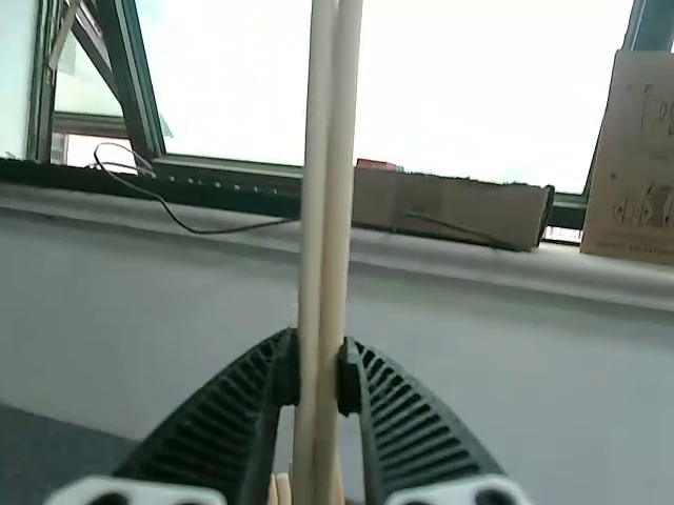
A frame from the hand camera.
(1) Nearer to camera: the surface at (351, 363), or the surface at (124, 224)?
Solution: surface at (351, 363)
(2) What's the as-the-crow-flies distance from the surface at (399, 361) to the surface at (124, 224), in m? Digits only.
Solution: 0.308
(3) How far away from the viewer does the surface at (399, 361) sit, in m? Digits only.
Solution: 0.444
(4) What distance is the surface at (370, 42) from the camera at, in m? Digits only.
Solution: 0.765
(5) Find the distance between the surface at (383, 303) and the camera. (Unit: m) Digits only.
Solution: 0.443
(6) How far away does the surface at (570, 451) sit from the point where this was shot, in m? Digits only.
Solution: 0.409
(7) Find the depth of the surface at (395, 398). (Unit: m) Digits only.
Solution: 0.102
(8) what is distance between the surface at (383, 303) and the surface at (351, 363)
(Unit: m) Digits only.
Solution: 0.328
